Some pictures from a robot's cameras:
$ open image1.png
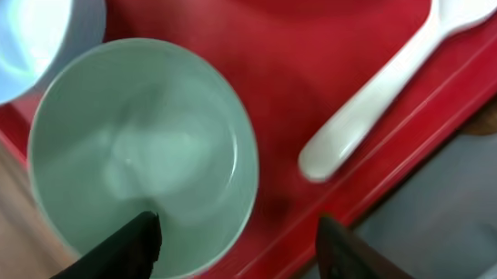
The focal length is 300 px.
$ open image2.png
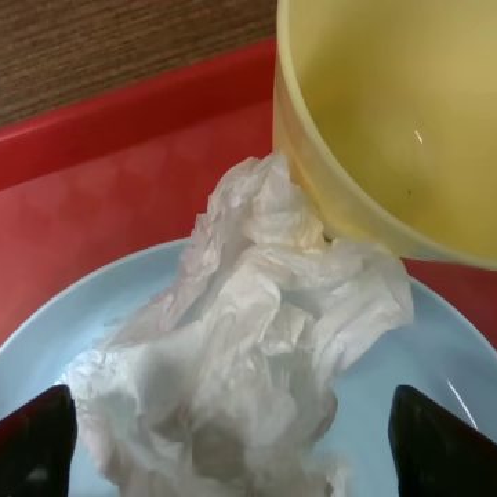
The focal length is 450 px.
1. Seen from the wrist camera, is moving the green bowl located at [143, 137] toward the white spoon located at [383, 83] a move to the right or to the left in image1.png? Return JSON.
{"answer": "right"}
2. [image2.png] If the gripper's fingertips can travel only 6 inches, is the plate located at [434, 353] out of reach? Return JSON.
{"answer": false}
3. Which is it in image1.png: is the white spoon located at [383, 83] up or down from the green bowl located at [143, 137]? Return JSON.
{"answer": "up"}
